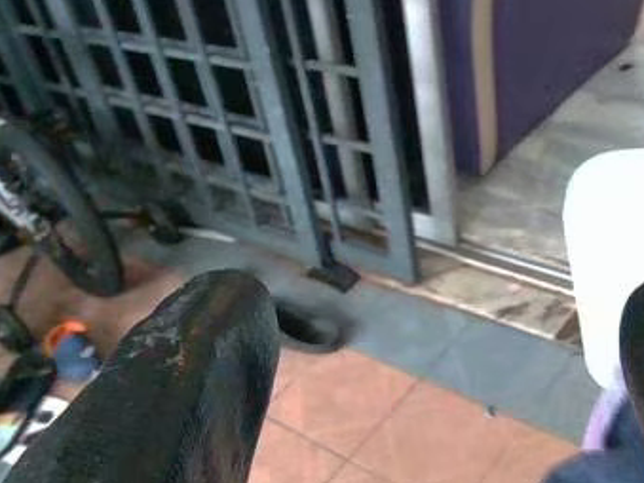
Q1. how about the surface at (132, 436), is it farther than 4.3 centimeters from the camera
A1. yes

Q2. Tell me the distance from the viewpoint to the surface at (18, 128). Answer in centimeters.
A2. The surface at (18, 128) sits about 133 centimeters away.

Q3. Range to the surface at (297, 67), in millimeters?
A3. Maybe 1202 millimeters.

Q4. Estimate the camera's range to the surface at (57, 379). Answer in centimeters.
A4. Close to 129 centimeters.

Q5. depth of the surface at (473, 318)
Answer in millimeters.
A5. Roughly 1210 millimeters.

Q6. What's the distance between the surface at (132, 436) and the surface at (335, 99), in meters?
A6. About 1.17 meters apart.

